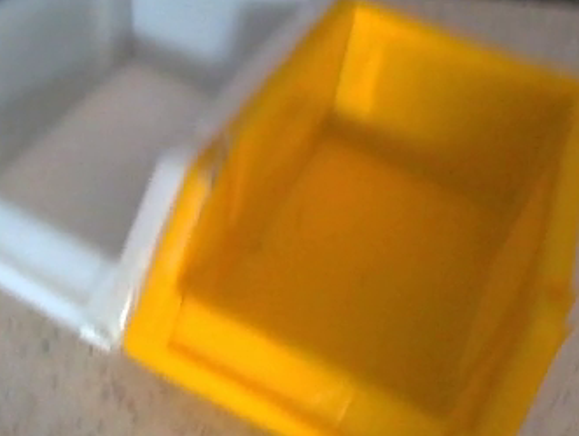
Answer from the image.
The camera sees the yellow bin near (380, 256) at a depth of 30.9 centimeters.
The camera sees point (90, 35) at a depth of 33.1 centimeters.
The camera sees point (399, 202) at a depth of 33.3 centimeters.
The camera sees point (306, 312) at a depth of 28.4 centimeters.
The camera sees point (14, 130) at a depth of 30.8 centimeters.
